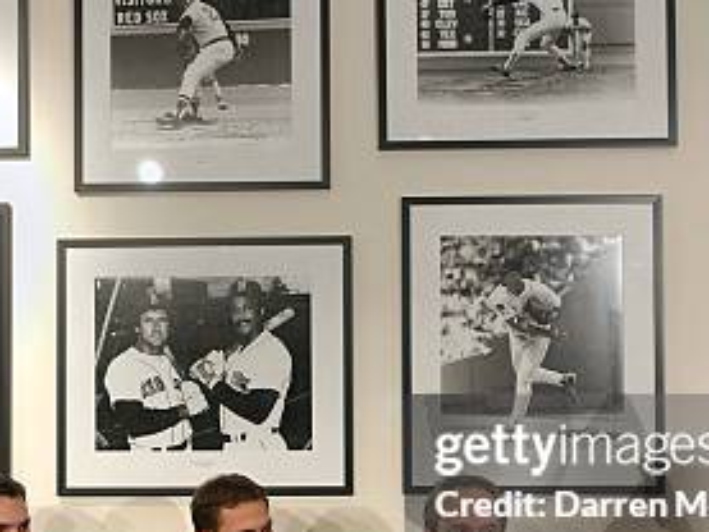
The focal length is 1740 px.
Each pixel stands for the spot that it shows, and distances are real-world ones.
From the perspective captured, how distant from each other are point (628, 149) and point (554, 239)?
1.02 ft

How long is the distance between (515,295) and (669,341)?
1.39ft

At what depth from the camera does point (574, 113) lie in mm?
4667

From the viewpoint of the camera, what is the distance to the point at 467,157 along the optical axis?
15.3 feet

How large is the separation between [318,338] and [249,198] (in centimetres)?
42

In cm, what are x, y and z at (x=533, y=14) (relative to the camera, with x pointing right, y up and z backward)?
(48, 67, -468)

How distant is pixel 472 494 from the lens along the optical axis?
13.7 feet

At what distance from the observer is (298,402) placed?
462cm

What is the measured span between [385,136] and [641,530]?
125 centimetres

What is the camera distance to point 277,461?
4603 mm

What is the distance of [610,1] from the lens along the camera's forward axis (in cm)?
469

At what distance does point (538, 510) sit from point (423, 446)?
35 centimetres

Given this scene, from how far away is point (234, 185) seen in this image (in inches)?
183

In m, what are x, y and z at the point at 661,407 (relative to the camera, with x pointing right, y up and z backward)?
(0.81, -0.38, -4.63)

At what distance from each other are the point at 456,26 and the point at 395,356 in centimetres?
90

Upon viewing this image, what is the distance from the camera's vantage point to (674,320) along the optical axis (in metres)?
4.66

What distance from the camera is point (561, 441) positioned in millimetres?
4624

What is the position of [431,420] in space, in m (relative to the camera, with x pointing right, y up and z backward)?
(0.20, -0.41, -4.61)
